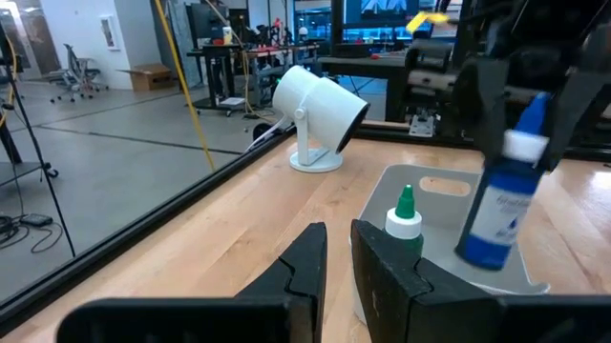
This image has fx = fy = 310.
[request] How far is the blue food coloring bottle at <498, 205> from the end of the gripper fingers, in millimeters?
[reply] 146 millimeters.
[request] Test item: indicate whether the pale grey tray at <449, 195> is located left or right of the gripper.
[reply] Right.
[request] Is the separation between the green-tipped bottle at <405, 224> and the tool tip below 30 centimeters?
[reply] Yes.
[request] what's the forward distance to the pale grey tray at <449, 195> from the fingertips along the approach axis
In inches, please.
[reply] 9.8 inches.
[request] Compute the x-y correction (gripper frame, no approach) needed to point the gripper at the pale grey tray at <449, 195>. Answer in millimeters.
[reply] 162 millimeters right, 98 millimeters down.
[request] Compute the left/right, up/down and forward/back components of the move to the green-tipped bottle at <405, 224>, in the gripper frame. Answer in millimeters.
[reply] 64 millimeters right, 61 millimeters down, 113 millimeters forward.
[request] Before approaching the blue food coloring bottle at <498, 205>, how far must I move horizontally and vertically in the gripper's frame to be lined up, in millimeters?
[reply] 114 millimeters right, 32 millimeters down.
